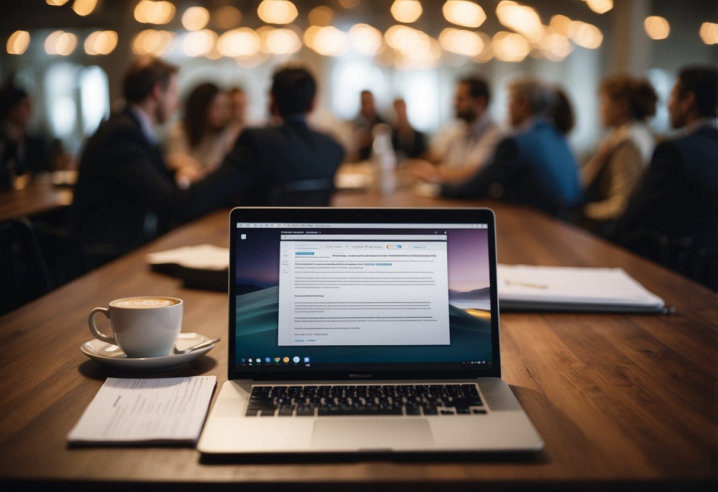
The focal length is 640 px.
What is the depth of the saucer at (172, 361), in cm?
93.0
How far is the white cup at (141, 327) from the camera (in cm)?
92.9
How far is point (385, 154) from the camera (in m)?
3.365
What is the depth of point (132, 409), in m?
0.781
